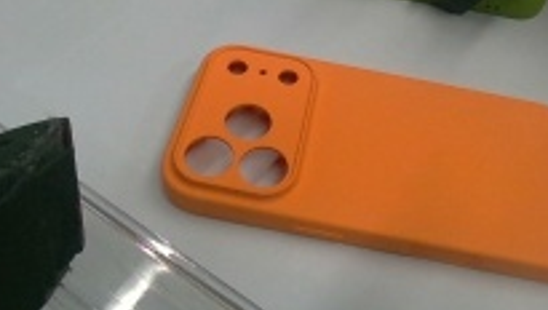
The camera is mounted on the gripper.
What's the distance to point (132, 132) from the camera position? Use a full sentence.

Relative to the camera, point (132, 132) sits at a depth of 23cm.

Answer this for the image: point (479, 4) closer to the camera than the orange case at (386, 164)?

Nope.

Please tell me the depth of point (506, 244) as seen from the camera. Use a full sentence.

Point (506, 244) sits 19cm from the camera.

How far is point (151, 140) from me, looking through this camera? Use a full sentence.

From the viewpoint of this photo, point (151, 140) is 22cm away.

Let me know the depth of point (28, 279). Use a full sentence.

Looking through the camera, point (28, 279) is about 8cm away.

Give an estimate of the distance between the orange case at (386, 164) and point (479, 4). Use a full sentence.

A straight line from the orange case at (386, 164) to point (479, 4) would be 12cm long.

